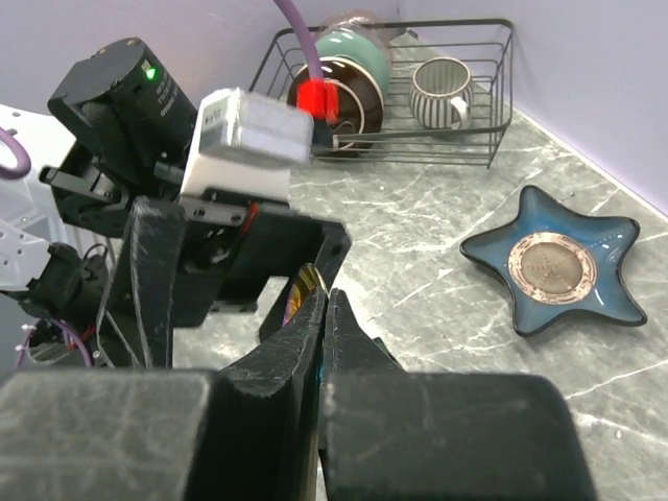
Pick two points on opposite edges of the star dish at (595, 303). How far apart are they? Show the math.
True span ≈ 17.4 cm
Edge pixels: (483, 265), (627, 251)
Span in pixels = √((627 − 483)² + (265 − 251)²) = 145 px
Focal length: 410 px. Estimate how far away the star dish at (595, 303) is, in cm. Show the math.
Distance = focal length × true span / span in pixels = 410 × 17.4 / 145 = 49.2 cm
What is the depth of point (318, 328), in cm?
10.4
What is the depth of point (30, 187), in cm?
29.0
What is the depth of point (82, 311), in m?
0.576
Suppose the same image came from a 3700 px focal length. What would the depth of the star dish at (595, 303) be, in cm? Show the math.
Distance = focal length × true span / span in pixels = 3700 × 17.4 / 145 = 444.0 cm
